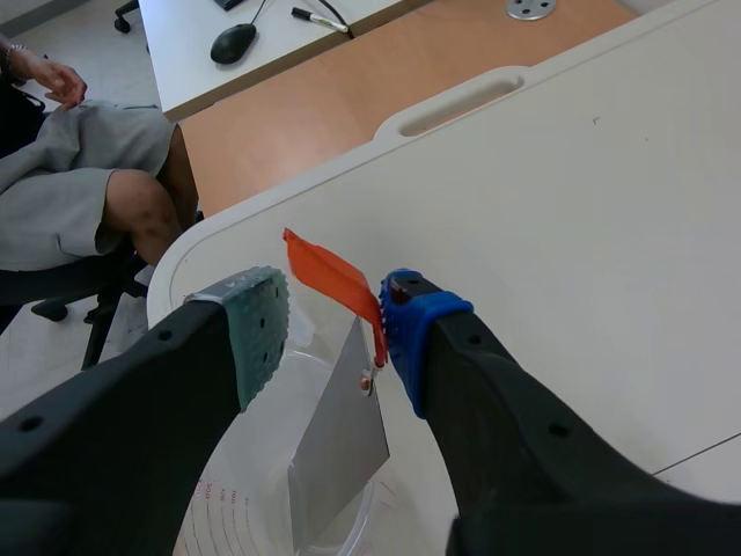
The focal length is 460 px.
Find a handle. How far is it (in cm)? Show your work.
Location: (492, 86)
Endpoints: (375, 139), (529, 69)
Size in the image = √((529 - 375)² + (139 - 69)²) = 169 px
True size ≈ 12.9 cm
Depth = focal length · true size / size in the image = 460 · 12.9 / 169 = 35.1 cm
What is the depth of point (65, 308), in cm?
150.4
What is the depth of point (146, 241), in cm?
97.6
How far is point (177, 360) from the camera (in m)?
0.075
